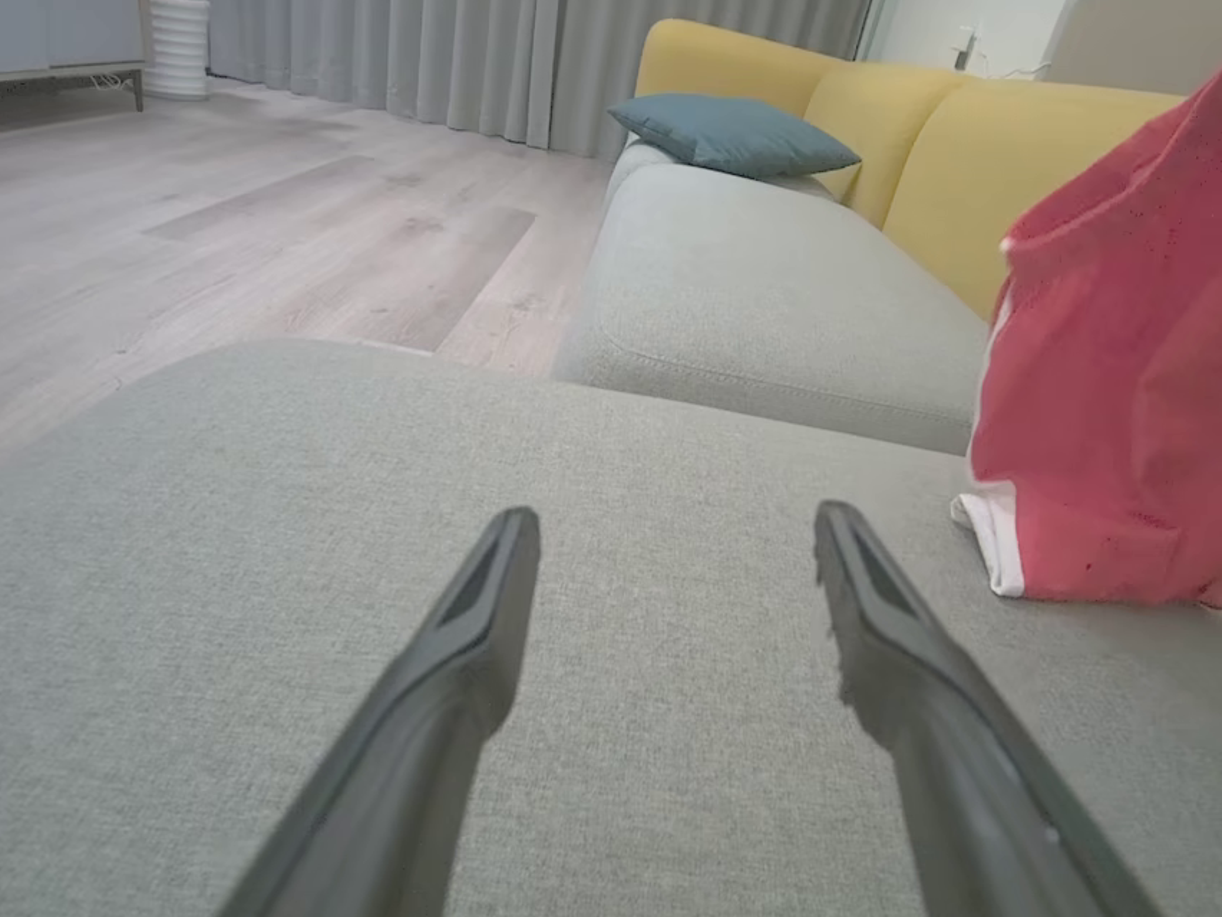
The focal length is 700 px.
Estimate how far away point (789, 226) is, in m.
1.121
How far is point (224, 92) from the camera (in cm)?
303.7
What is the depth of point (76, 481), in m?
0.296
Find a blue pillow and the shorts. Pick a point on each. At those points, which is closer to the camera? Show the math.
Blue pillow: at (729, 134), depth ≈ 161.3 cm
Shorts: at (1205, 348), depth ≈ 29.0 cm
Depths: 29.0 < 161.3
Closer: shorts
